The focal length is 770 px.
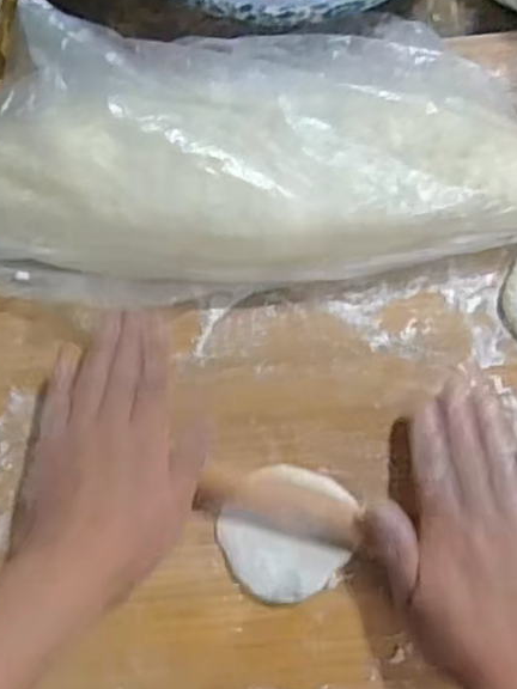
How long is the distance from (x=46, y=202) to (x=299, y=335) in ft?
0.603

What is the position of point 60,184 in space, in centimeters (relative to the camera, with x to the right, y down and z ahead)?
(-11.9, -9.6, 45.2)

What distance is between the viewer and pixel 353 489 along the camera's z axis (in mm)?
500

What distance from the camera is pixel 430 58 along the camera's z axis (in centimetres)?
48.8

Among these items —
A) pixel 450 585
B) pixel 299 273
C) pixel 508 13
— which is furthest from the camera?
pixel 508 13

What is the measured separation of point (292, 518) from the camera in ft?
1.577

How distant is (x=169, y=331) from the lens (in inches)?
19.34

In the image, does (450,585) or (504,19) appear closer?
(450,585)

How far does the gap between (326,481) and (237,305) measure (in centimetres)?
12.8

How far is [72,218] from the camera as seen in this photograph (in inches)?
18.29

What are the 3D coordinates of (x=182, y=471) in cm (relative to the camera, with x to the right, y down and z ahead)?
(-4.6, 7.6, 45.9)

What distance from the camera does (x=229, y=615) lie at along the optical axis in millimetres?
481

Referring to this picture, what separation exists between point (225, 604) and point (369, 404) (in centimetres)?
15.6

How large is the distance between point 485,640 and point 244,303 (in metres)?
0.246

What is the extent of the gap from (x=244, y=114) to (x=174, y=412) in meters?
0.185

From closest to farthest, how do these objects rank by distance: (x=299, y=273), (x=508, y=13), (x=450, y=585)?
(x=450, y=585) < (x=299, y=273) < (x=508, y=13)

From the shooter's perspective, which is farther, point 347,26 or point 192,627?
point 347,26

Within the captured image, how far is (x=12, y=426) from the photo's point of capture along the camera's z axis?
0.497m

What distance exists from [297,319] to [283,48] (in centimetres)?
17.2

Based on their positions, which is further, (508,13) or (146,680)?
(508,13)

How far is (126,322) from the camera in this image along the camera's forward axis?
48.8 cm

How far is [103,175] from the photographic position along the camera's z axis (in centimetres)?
44.4

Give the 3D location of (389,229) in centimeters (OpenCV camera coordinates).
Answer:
(7.8, -7.0, 47.1)
